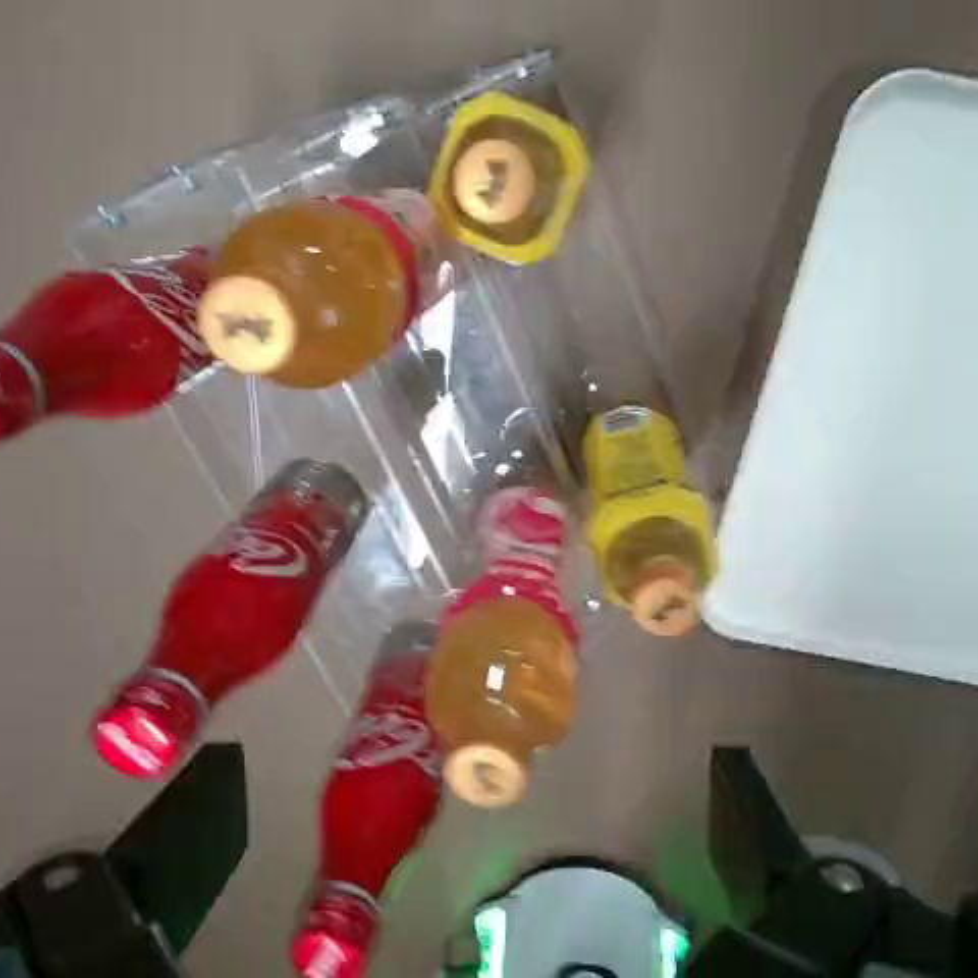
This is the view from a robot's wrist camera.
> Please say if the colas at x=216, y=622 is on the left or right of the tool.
left
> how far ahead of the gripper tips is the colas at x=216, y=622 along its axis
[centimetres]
12.5cm
